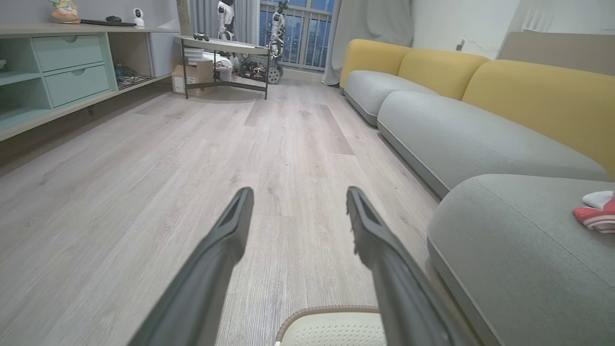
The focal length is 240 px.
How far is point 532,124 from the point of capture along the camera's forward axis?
3.961 ft

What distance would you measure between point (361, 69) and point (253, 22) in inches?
64.02

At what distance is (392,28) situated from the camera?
311.5 cm

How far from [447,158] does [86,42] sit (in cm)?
179.8

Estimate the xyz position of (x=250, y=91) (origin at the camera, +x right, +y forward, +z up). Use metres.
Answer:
(-0.591, 2.524, 0.796)

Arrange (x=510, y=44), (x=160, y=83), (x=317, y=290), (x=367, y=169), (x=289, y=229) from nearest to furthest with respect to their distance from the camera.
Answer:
(x=317, y=290)
(x=289, y=229)
(x=367, y=169)
(x=510, y=44)
(x=160, y=83)

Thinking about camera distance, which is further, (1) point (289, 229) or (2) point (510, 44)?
(2) point (510, 44)

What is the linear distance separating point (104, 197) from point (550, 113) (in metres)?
2.013

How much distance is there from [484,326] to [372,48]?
2771mm

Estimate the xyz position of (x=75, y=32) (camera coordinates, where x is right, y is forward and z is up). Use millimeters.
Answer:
(-1047, 1008, 602)

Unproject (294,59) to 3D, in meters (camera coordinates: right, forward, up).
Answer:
(-0.169, 3.627, 1.636)

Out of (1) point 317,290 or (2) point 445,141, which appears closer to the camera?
(1) point 317,290

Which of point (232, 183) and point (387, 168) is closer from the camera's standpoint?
point (232, 183)

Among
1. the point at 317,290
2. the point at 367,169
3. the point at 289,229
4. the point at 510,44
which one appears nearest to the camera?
the point at 317,290

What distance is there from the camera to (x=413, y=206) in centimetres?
103.1

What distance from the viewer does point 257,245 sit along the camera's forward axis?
2.402ft

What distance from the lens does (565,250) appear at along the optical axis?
38.3cm

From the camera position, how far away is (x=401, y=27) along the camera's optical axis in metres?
3.105

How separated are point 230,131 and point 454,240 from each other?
4.269ft

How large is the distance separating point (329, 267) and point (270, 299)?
0.195m

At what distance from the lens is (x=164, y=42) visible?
69.50 inches

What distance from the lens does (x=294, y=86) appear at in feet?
9.996

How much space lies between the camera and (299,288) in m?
0.626
